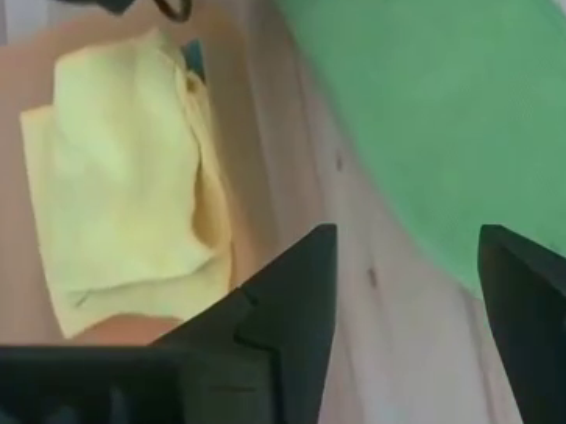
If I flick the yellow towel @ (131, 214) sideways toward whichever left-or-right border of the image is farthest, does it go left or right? right
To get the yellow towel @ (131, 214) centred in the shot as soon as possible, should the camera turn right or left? left
